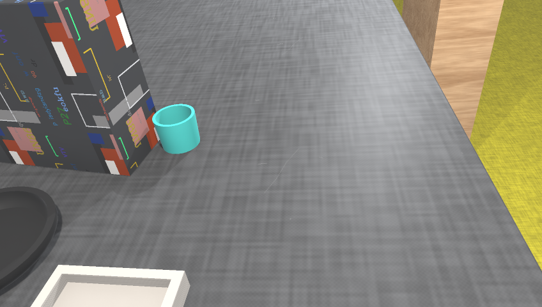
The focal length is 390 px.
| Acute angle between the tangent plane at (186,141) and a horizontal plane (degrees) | 87 deg |
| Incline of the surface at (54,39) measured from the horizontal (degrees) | 90 deg |
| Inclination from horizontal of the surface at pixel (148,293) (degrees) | 0 deg |
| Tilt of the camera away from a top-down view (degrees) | 53 deg |
